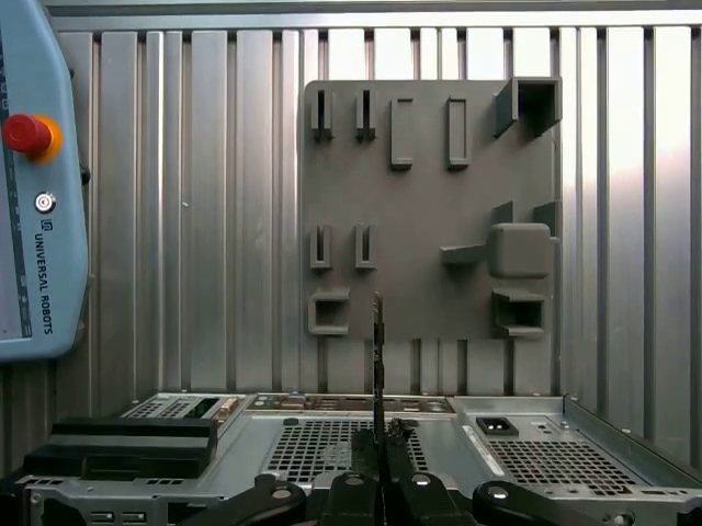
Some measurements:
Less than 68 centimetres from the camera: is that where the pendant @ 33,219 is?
yes
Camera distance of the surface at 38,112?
about 33.1 centimetres
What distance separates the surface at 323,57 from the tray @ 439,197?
about 15.7 centimetres
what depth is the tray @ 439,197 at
about 36.1 centimetres
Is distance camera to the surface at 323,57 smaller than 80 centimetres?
yes
